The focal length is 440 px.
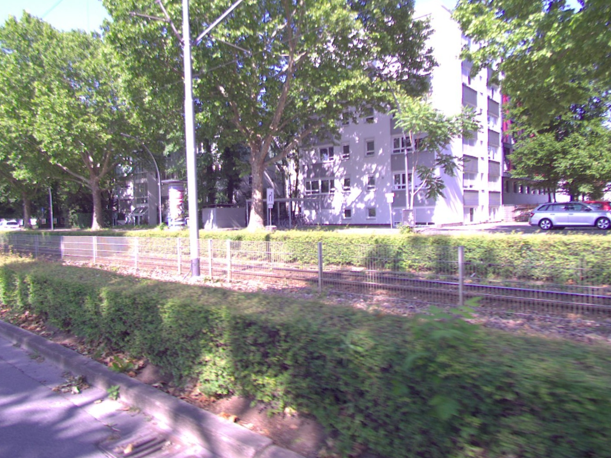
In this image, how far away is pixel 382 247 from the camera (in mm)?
10641

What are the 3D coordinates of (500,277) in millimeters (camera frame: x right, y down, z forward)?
(3917, 948, 9003)

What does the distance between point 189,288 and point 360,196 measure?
30147 mm

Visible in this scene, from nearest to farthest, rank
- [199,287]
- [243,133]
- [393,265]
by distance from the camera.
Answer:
1. [199,287]
2. [393,265]
3. [243,133]

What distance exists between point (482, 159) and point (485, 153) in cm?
130

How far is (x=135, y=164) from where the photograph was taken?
52.3 m

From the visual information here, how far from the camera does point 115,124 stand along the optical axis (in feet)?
163

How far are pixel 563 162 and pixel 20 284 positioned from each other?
40.1 m

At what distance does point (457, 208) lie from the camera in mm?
36275

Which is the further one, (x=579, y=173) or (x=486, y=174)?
(x=486, y=174)

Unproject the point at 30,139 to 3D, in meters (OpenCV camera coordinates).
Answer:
(-26.90, -8.50, 42.90)

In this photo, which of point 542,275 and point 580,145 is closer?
point 542,275

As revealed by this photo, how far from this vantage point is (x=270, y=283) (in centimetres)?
975

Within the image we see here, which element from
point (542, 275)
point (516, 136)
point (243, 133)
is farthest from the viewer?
point (516, 136)

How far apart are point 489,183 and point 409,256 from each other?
119 ft

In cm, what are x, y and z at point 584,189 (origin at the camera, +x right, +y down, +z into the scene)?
(2342, -321, 3755)

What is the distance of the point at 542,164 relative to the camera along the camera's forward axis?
38.6 meters

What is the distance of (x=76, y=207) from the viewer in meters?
57.5

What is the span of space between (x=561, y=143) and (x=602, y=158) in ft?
10.9

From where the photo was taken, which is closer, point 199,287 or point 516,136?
point 199,287

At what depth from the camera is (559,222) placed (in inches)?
888

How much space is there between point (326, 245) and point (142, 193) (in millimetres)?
54742

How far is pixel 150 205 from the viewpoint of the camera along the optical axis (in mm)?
58082
